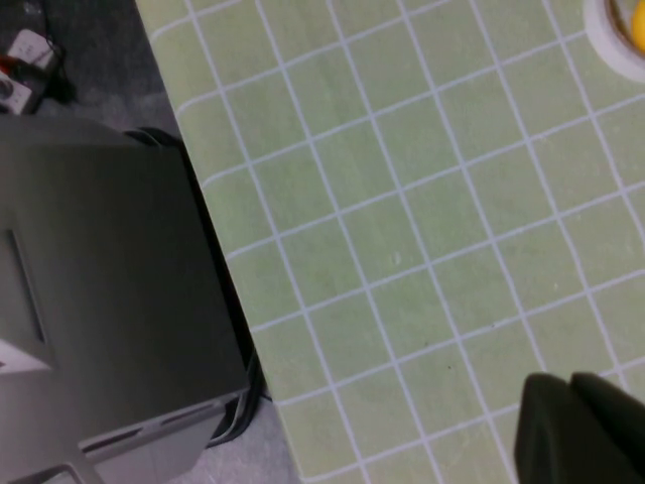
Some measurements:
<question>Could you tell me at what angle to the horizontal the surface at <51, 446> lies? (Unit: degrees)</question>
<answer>64</answer>
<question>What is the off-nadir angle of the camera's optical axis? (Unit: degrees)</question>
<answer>4</answer>
